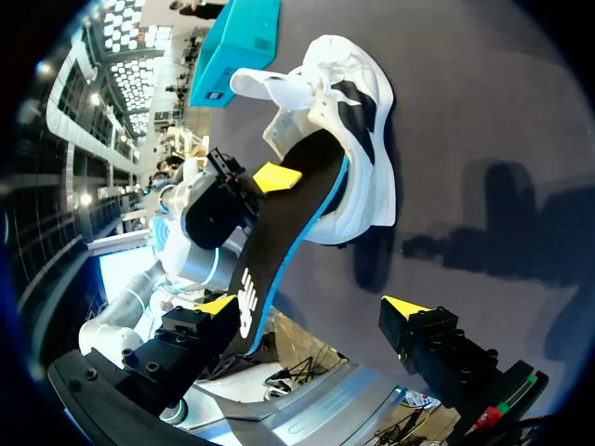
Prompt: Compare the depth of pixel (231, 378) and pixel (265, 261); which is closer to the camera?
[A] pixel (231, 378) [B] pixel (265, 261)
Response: [B] pixel (265, 261)

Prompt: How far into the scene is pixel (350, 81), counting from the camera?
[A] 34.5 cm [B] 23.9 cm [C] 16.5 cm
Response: [C] 16.5 cm

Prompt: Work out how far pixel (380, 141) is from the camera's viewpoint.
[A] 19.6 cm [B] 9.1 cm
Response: [A] 19.6 cm

